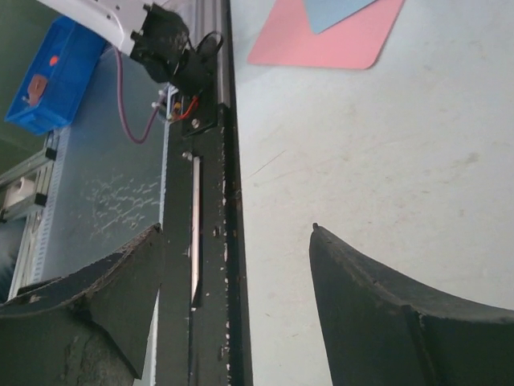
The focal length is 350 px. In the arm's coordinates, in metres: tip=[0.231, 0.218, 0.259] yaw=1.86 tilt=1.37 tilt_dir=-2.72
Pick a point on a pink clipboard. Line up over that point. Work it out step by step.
Pink clipboard: pixel (346, 46)
Going straight down, the gripper lands at: (375, 299)
Error right in the picture ≈ 0.017 m (as if seen from straight overhead; perspective puts the point's pixel left of the landing spot)
Error up in the picture ≈ 0.327 m
Picture right, in the arm's axes = (cos(yaw), sin(yaw)) = (cos(1.86), sin(1.86)) = (-0.285, 0.958)
Picture up, in the arm's axes = (-sin(yaw), cos(yaw)) = (-0.958, -0.285)
Move = error right × picture right + error up × picture up = 0.017 × (-0.285, 0.958) + 0.327 × (-0.958, -0.285) = (-0.318, -0.077) m
New position = tip + move = (0.231, 0.218) + (-0.318, -0.077) = (-0.087, 0.141) m
Distance to move = √((-0.318)² + (-0.077)²) = 0.327 m
Already lined up (within 0.02 m)? 0.327 ≥ 0.02, so no
